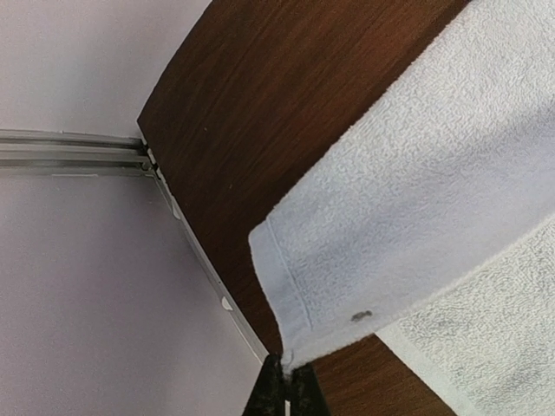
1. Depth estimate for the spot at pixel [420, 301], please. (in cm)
13.2 centimetres.
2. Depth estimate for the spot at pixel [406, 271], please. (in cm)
13.6 centimetres.
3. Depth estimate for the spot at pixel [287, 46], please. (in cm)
16.6 centimetres.
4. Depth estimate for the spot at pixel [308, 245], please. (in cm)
16.7 centimetres.
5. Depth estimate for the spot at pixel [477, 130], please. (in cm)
11.4 centimetres.
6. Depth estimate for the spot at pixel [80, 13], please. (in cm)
14.6 centimetres.
